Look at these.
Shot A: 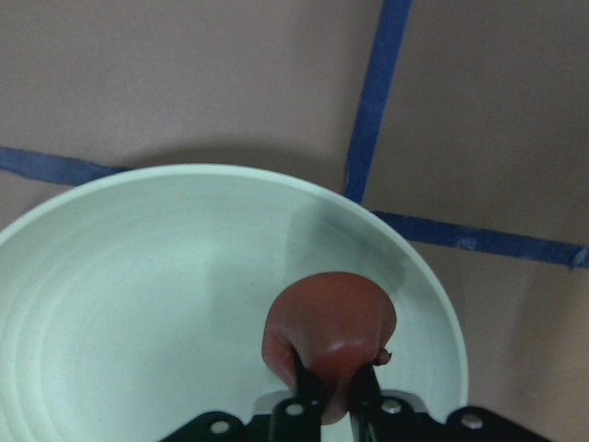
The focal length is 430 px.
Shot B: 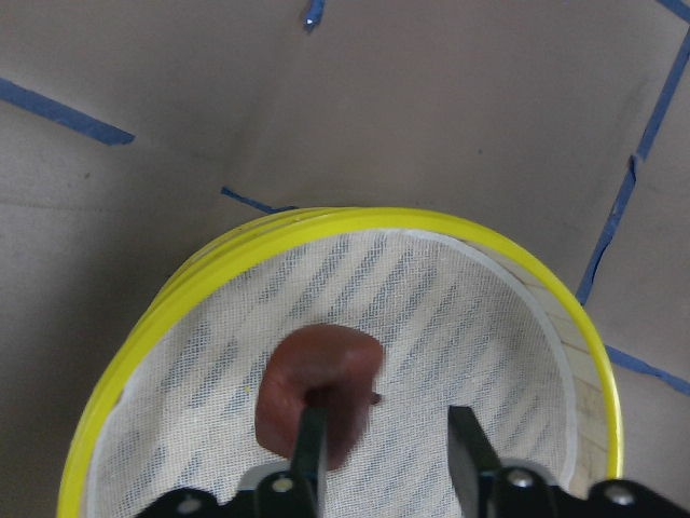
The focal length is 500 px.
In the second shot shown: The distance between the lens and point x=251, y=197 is 28.3 centimeters.
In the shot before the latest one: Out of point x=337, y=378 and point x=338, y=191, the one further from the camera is point x=338, y=191.
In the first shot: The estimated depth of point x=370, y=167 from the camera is 16.4 centimeters.
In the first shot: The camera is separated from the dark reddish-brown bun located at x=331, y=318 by 13.8 centimeters.
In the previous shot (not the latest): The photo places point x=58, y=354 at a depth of 17.2 centimeters.
